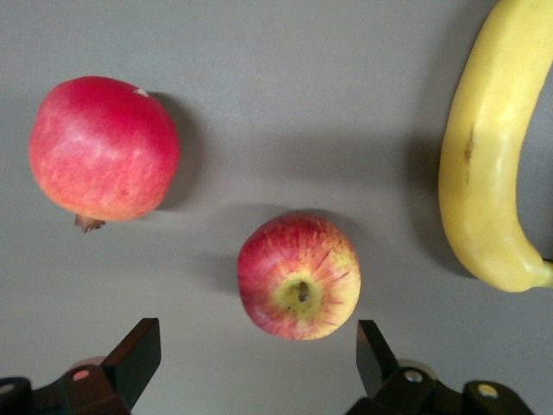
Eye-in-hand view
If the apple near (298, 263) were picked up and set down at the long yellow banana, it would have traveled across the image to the right.
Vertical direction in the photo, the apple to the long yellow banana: up.
